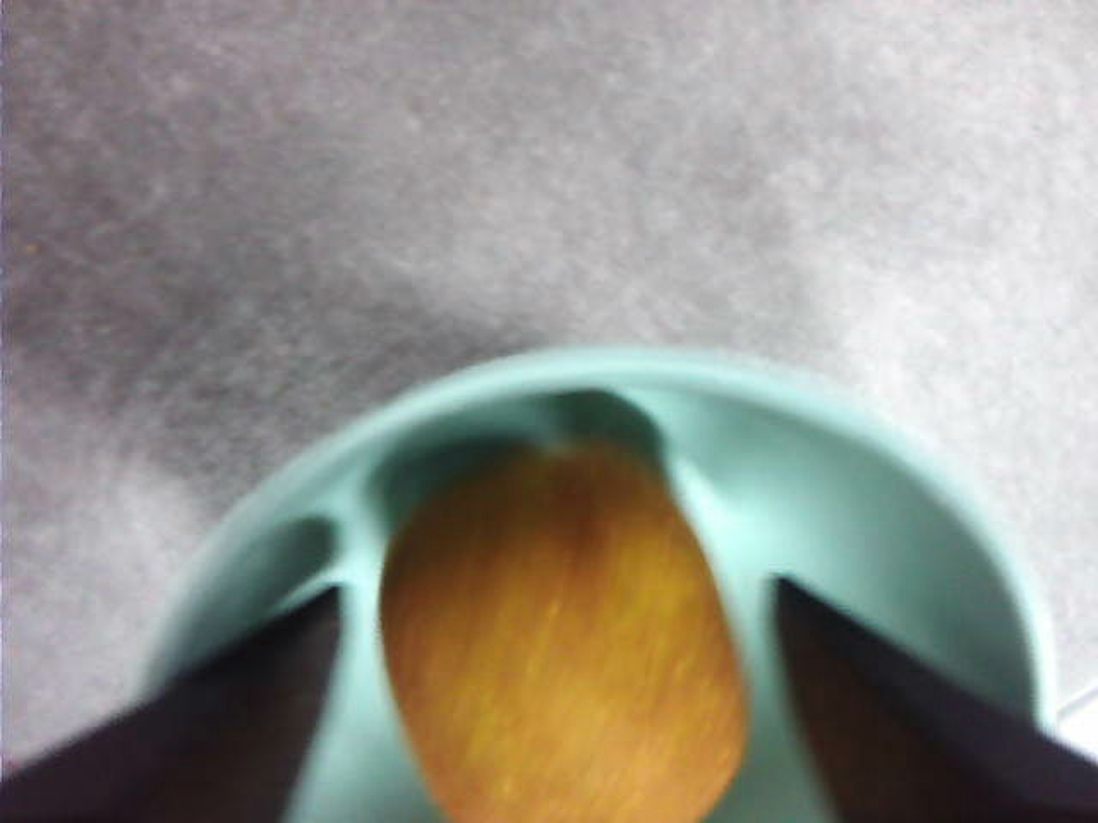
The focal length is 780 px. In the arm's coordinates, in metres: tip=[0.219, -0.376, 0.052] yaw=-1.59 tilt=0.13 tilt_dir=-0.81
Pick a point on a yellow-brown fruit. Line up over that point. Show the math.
Yellow-brown fruit: at (565, 636)
Spot straight below the gripper: (568, 599)
Gap right in the picture ≈ -0.002 m
Gap up in the picture ≈ 0.006 m, after correcting for the viewing angle (in raw pixels, the point is below the landing spot)
Picture right, in the arm's axes = (cos(yaw), sin(yaw)) = (cos(-1.59), sin(-1.59)) = (-0.019, -1.000)
Picture up, in the arm's axes = (-sin(yaw), cos(yaw)) = (1.000, -0.019)
Move = gap right × picture right + gap up × picture up = -0.002 × (-0.019, -1.000) + 0.006 × (1.000, -0.019) = (0.006, 0.002) m
Goal = tip + move = (0.219, -0.376) + (0.006, 0.002) = (0.225, -0.374) m
Distance to move = √(0.006² + 0.002²) = 0.006 m
Lined up to begin with (within 0.02 m)? 0.006 < 0.02, so yes
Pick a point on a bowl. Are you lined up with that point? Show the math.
Bowl: at (687, 367)
Spot straight below the gripper: (568, 599)
Gap right in the picture ≈ 0.024 m
Gap up in the picture ≈ 0.030 m
Picture right, in the arm's axes = (cos(yaw), sin(yaw)) = (cos(-1.59), sin(-1.59)) = (-0.019, -1.000)
Picture up, in the arm's axes = (-sin(yaw), cos(yaw)) = (1.000, -0.019)
Move = gap right × picture right + gap up × picture up = 0.024 × (-0.019, -1.000) + 0.030 × (1.000, -0.019) = (0.030, -0.025) m
Goal = tip + move = (0.219, -0.376) + (0.030, -0.025) = (0.249, -0.401) m
Distance to move = √(0.030² + (-0.025)²) = 0.039 m
Lined up (within 0.02 m)? 0.039 ≥ 0.02, so no
